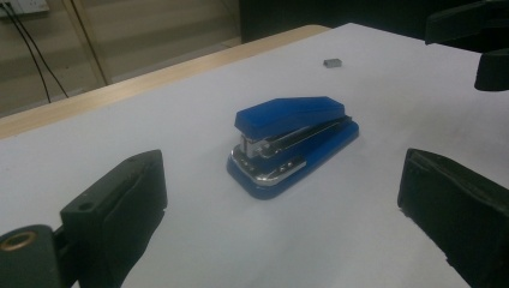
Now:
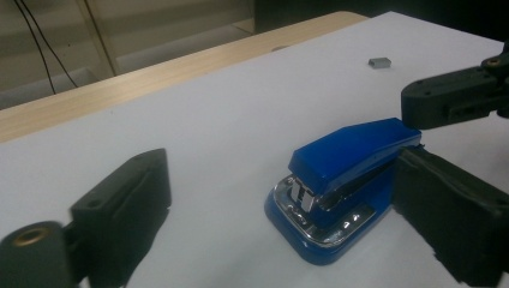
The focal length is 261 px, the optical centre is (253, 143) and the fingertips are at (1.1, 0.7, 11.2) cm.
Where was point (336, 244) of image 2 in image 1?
[274, 181]
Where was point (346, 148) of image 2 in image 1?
[275, 110]
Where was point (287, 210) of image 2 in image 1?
[239, 162]
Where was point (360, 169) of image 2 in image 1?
[287, 125]
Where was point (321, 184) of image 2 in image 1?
[253, 130]
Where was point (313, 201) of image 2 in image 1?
[253, 148]
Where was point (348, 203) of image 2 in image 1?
[284, 154]
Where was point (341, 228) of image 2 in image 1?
[278, 171]
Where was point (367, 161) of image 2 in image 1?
[292, 119]
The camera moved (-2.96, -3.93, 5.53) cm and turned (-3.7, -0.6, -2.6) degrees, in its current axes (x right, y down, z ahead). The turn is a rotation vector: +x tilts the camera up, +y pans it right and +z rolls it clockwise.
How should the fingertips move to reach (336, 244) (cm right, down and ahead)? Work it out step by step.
Same point in image 1: (274, 181)
Lens distortion: small
Without the rotation = (274, 181) rotated by (3.7, 0.6, 2.6) degrees = (275, 165)
Shift in y = 165 - 244 = -79 px
Pixels from centre = 165 - 143 = 22 px
Depth = (focal length × move down - pixels from centre × move ahead) / shift = (261 × (-3.93) - 22 × 5.53) / (-79) = (-1025.73 - 121.66) / (-79) = -1147.39 / (-79) = 14.5 cm
Right of the camera = (x - centre x) × depth / focal length = (336 - 253) × 14.5 / 261 = 4.6 cm
Down from the camera = (y - centre y) × depth / focal length = (244 - 143) × 14.5 / 261 = 5.6 cm
From the fingertips = (right, down, depth) - fingertips = (4.6, 5.6, 14.5) - (1.1, 0.7, 11.2) = (3.5, 4.9, 3.3) cm
Between the fingers? no
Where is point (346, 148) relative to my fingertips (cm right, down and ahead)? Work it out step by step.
Same point in image 1: (275, 110)
Lens distortion: small
Without the rotation = (275, 110) rotated by (3.7, 0.6, 2.6) degrees = (280, 94)
Shift in x = 280 - 346 = -66 px
Pixels from centre = 280 - 253 = 27 px
Depth = (focal length × move right - pixels from centre × move ahead) / shift = (261 × (-2.96) - 27 × 5.53) / (-66) = (-772.56 - 149.31) / (-66) = -921.87 / (-66) = 14.0 cm
Right of the camera = (x - centre x) × depth / focal length = (346 - 253) × 14.0 / 261 = 5.0 cm
Down from the camera = (y - centre y) × depth / focal length = (148 - 143) × 14.0 / 261 = 0.3 cm
From the fingertips = (right, down, depth) - fingertips = (5.0, 0.3, 14.0) - (1.1, 0.7, 11.2) = (3.9, -0.4, 2.8) cm
Between the fingers? no
